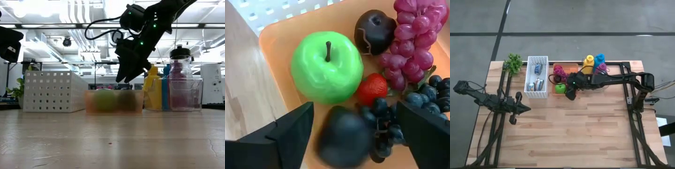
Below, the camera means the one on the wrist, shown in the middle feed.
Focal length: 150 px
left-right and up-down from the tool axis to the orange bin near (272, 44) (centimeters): 9 left, then 4 up
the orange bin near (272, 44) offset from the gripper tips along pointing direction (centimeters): 7
